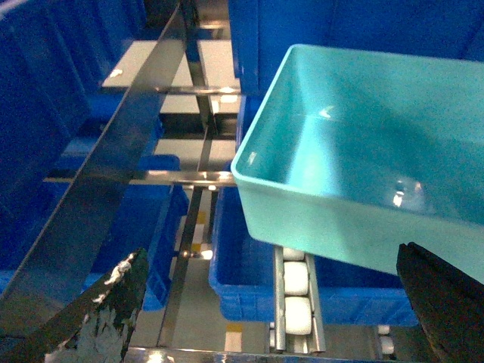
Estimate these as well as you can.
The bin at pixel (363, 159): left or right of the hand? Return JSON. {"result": "right"}
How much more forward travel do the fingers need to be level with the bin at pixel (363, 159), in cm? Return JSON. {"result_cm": 26.7}
